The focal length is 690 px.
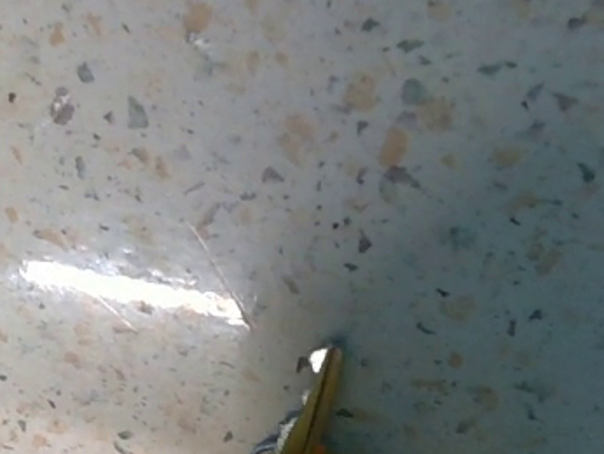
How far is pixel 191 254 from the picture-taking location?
0.087 m

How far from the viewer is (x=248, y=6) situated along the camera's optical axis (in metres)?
0.075

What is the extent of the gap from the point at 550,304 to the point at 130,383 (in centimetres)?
5.7

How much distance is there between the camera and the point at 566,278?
0.078 m

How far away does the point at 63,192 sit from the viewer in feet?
0.288

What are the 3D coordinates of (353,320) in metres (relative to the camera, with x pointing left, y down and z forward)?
(-0.006, 0.012, 0.085)

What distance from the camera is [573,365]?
8.1 centimetres

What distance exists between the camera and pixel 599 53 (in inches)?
2.74

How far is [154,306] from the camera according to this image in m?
0.091

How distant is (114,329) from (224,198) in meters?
0.026

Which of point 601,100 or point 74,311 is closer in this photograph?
point 601,100

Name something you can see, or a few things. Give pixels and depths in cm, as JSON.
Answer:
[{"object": "thin metal key", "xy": [316, 392], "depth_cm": 8.8}]

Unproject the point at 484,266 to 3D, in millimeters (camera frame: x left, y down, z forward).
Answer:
(-21, 5, 80)

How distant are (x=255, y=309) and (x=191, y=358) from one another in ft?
0.041

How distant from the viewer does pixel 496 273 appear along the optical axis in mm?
80
